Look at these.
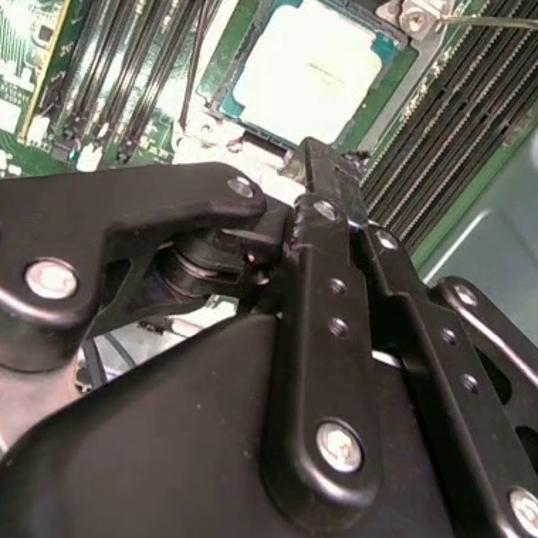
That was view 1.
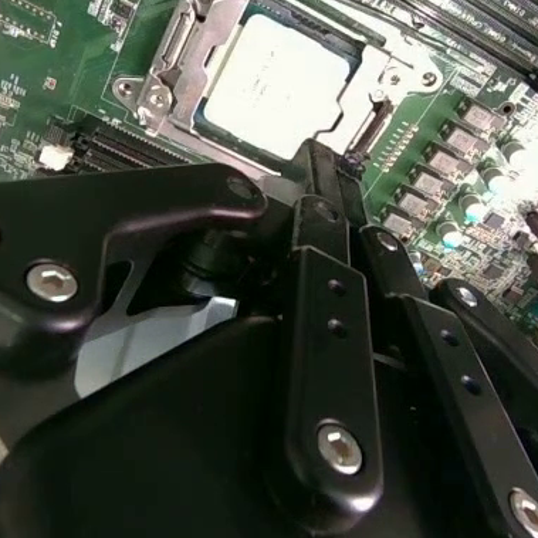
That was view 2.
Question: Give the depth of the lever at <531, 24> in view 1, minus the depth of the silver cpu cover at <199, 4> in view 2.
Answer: -36 millimetres

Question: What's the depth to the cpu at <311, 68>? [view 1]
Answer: approximately 197 millimetres

